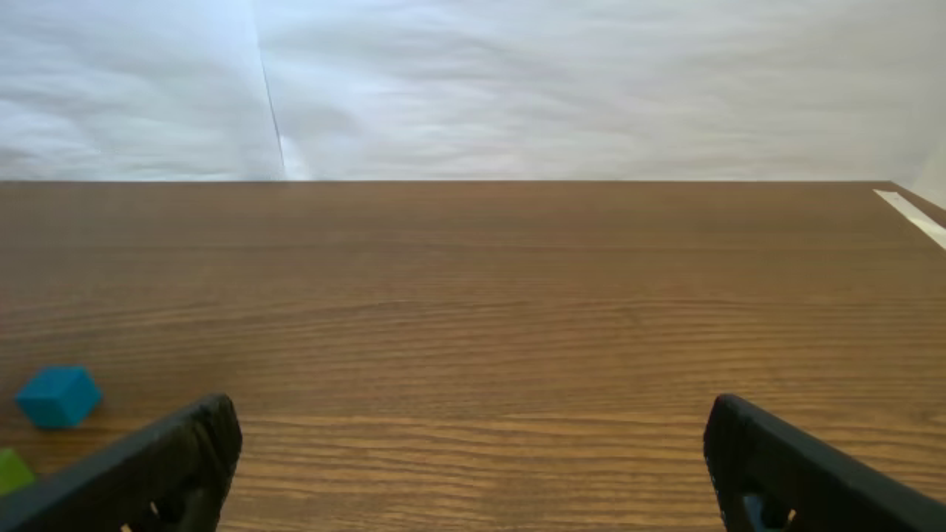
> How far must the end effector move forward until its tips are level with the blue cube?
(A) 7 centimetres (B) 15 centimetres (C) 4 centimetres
(B)
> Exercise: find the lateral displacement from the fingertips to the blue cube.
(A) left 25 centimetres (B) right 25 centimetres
(A)
